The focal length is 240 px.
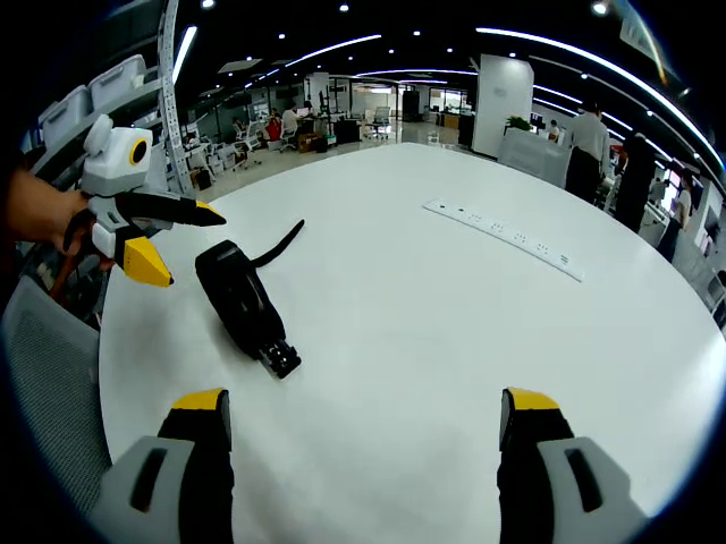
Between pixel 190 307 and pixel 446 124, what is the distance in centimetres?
627.0

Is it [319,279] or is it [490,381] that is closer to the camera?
[490,381]

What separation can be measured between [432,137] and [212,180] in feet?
14.85

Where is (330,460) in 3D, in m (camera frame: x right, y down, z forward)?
(-0.026, 0.122, 0.126)

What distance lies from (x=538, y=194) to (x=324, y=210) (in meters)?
0.59

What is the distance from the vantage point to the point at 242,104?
4103 mm

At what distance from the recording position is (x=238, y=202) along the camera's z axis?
1.543 feet

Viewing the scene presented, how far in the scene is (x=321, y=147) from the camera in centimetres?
403.0

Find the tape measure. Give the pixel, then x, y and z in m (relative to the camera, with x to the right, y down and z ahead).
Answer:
[241,302], at (-0.098, 0.017, 0.165)

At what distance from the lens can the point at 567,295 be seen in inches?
9.26

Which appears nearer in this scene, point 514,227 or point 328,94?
point 514,227

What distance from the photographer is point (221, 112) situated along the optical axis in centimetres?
392.7

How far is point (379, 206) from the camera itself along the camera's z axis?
0.40 meters

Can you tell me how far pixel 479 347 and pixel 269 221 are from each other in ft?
1.20

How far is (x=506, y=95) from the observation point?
3204 millimetres

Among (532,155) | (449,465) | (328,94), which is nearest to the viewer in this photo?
(449,465)

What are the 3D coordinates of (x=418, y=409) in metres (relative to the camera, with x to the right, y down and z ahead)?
(0.036, 0.095, 0.155)

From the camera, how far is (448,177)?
0.55m
